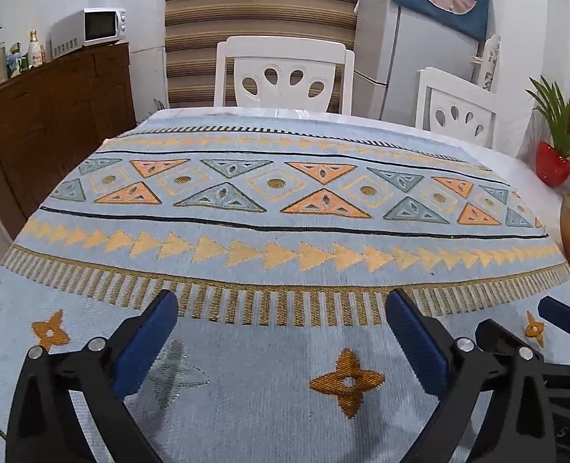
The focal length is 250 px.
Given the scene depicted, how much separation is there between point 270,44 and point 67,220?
60.5 centimetres

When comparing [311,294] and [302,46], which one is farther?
[302,46]

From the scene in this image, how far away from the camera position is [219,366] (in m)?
0.125

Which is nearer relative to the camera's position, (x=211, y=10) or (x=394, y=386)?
(x=394, y=386)

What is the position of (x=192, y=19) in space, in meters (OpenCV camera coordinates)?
(-0.602, -1.388, 1.159)

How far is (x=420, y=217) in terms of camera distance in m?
0.241

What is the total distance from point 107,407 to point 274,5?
1843 millimetres

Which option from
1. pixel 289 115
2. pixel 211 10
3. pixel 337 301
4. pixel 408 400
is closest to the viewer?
pixel 408 400

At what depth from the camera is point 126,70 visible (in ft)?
3.822

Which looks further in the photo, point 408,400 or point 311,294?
point 311,294

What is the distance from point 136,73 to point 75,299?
1.898 m

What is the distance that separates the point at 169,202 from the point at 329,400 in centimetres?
21.0

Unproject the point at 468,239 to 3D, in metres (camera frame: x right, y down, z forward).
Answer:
(0.199, 0.011, 0.224)

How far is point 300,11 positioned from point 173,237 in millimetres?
1723

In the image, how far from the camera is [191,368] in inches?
4.79

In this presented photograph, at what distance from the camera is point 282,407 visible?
0.112 m

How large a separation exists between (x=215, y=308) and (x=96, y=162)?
0.905 ft

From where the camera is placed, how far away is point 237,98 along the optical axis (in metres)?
0.601

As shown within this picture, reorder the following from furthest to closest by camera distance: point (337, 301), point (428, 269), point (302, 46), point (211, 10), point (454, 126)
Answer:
1. point (211, 10)
2. point (454, 126)
3. point (302, 46)
4. point (428, 269)
5. point (337, 301)

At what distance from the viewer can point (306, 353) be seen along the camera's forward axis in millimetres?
137

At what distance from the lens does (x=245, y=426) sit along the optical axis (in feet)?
0.333

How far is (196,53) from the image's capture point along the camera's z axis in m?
1.334

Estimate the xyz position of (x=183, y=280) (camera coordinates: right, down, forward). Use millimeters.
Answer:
(-70, 34, 164)
